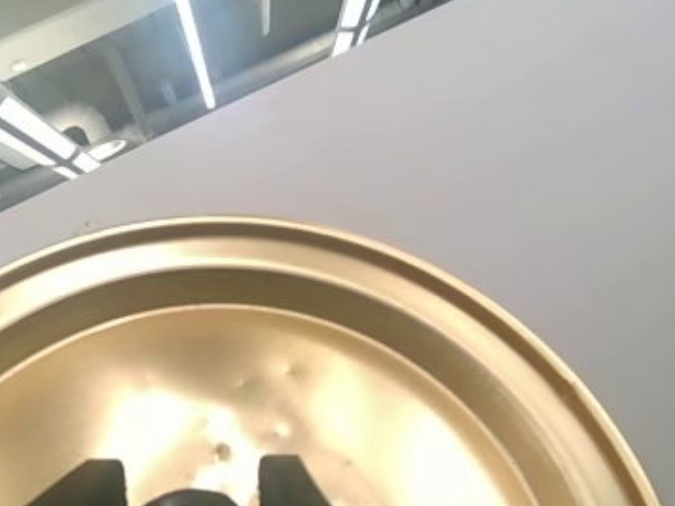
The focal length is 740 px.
Input: What's the depth to the gold lid at x=457, y=421? I need it in cm.
Output: 16.6
Input: Does the camera see the point at x=300, y=76 from a shorter distance than the point at x=67, y=124? Return a boolean.
Output: true
Input: Which of these two is further from the camera: the point at x=505, y=78, the point at x=349, y=29?
Output: point at x=349, y=29
Input: how far between the point at x=626, y=304 and the gold lid at x=457, y=421
I need it in cm.
Output: 46.7
Input: Camera distance of the point at x=80, y=218? I need it in cm.
Output: 56.7
Input: Between the point at x=630, y=105 and the point at x=349, y=29, how far is it? I need it in cm.
Output: 390.2
Input: distance the point at x=300, y=76 and the point at x=505, y=78
I need it in cm.
Output: 15.9
